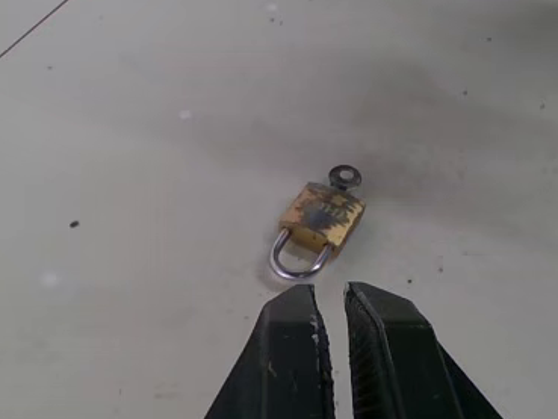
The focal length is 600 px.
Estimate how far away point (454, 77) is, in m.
0.266
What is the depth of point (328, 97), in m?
0.258
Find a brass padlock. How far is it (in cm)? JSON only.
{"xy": [322, 217], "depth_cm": 20.8}
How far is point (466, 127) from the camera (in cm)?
24.7
